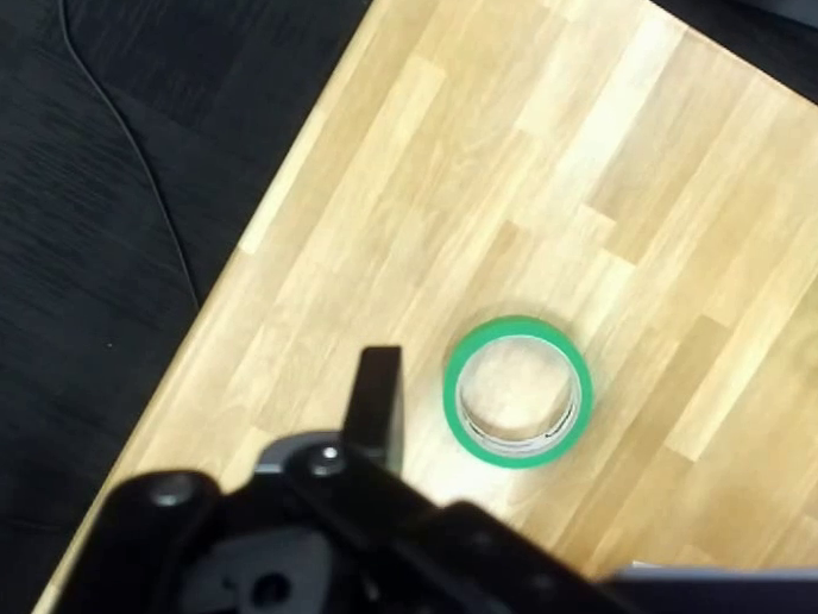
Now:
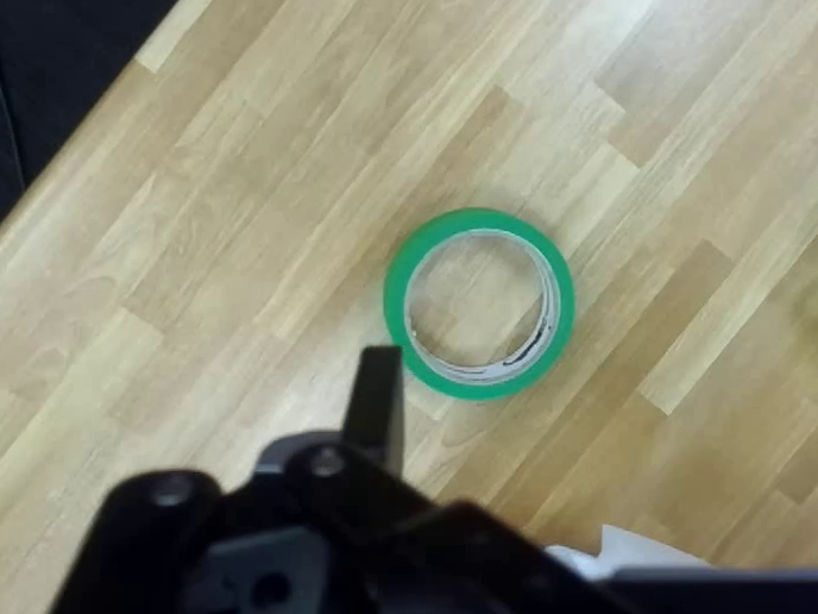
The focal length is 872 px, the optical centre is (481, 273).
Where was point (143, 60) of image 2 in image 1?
[243, 246]
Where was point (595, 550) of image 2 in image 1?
hidden
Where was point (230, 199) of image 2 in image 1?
[318, 337]
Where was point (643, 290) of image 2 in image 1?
[656, 362]
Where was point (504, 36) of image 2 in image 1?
[507, 181]
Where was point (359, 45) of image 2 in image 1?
[397, 208]
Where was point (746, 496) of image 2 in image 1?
[777, 523]
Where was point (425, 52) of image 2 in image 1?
[447, 205]
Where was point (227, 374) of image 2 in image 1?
hidden
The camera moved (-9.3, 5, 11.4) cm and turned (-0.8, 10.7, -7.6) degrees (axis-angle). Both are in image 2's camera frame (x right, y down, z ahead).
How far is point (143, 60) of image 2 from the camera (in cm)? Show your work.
In image 1: (243, 246)
Lens distortion: small
Corrected for the turn = (243, 246) rotated by (0.8, -10.7, 7.6) degrees = (64, 187)
Disparity in y = 187 - 60 = 127 px
Pixels from centre = 187 - 273 = -86 px
Depth = (focal length · move down - pixels from centre · move ahead) / disparity = (872 · 5 - (-86) · 11.4) / 127 = (4360 - (-980.4)) / 127 = 5340.4 / 127 = 42.1 cm
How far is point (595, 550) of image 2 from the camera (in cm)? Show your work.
In image 1: hidden, so can't triangulate
Estimated depth ≈ 51.5 cm
